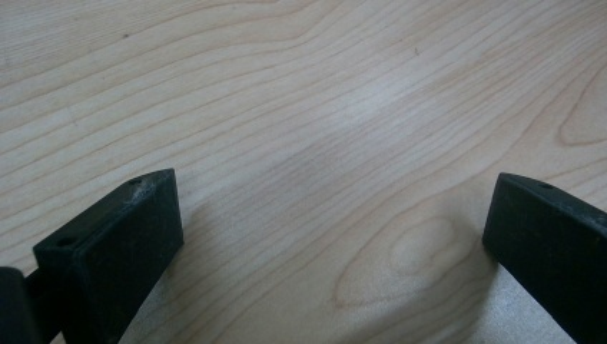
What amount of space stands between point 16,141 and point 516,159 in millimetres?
179

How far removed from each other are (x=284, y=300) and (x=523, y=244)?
2.47 inches

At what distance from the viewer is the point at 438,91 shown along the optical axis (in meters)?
0.121

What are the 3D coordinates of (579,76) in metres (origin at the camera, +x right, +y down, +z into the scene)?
(0.111, -0.039, 0.125)

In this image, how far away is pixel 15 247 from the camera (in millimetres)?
96

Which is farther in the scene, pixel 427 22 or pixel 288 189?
pixel 427 22

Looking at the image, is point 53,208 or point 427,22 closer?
point 53,208

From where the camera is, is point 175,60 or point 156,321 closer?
point 156,321

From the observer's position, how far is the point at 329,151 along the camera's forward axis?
11.0 centimetres

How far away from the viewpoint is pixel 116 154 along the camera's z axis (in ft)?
0.358

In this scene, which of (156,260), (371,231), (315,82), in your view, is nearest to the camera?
(156,260)

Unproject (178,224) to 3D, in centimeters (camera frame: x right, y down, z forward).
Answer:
(-3.5, 1.4, 8.6)

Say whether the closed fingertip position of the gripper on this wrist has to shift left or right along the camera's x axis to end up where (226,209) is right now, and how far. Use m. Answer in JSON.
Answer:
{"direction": "left", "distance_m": 0.035}

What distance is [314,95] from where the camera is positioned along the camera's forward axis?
0.394 ft

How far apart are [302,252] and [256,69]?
0.075m

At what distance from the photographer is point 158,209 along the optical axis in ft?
0.245

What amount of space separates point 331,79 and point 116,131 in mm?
83

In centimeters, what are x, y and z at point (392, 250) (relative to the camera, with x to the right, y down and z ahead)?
(2.8, 2.4, 9.6)

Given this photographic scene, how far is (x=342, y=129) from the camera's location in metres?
0.114

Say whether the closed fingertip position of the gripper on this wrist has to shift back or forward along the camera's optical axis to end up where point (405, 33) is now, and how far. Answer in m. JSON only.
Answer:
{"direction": "forward", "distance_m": 0.021}

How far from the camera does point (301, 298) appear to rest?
0.090 meters

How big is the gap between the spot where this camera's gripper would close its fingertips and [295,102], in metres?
0.037

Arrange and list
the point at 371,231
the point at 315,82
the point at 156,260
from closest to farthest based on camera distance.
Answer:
1. the point at 156,260
2. the point at 371,231
3. the point at 315,82

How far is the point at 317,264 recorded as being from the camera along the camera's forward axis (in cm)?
9.4

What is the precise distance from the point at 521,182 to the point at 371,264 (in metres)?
0.045

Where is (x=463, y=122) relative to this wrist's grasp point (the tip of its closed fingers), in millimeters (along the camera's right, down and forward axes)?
(50, -26, 2)

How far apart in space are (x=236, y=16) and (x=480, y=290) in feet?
0.461
